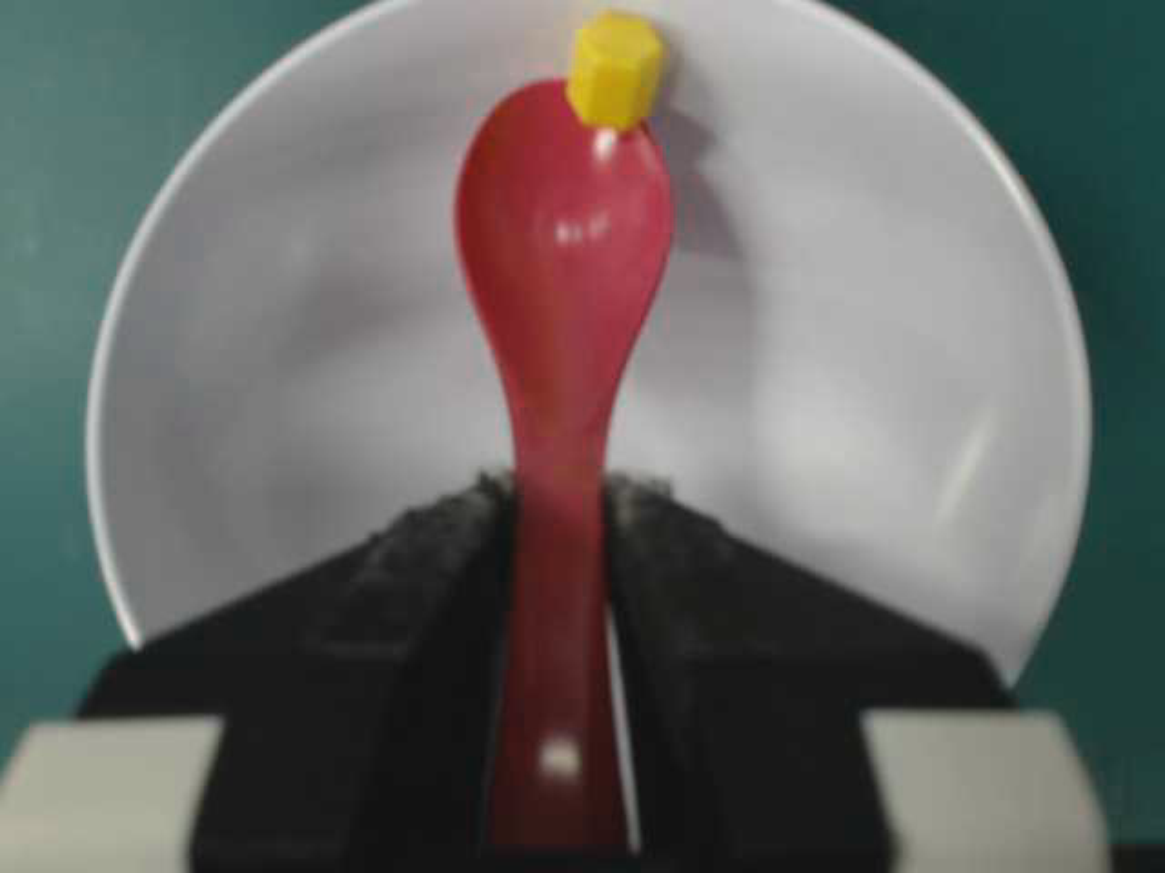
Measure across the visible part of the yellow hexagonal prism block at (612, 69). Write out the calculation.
Physical size ≈ 1.4 cm
Opposite edges: (572, 63), (660, 78)
Size in the image = √((660 - 572)² + (78 - 63)²) = 89 px
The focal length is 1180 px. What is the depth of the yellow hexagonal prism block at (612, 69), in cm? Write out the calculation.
Distance = focal length · physical size / size in the image = 1180 · 1.4 / 89 = 18.6 cm
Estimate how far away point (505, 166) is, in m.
0.188
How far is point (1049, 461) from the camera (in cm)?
18.1
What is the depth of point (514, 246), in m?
0.183
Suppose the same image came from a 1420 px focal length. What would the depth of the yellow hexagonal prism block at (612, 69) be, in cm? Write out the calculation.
Distance = focal length · physical size / size in the image = 1420 · 1.4 / 89 = 22.3 cm
